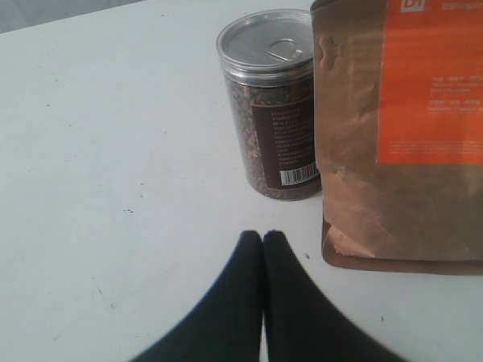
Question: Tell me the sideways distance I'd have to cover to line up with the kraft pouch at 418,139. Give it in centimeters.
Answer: 7.7 cm right

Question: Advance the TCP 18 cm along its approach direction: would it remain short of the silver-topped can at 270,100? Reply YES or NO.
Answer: NO

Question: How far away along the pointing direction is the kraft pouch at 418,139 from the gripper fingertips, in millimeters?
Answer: 83 mm

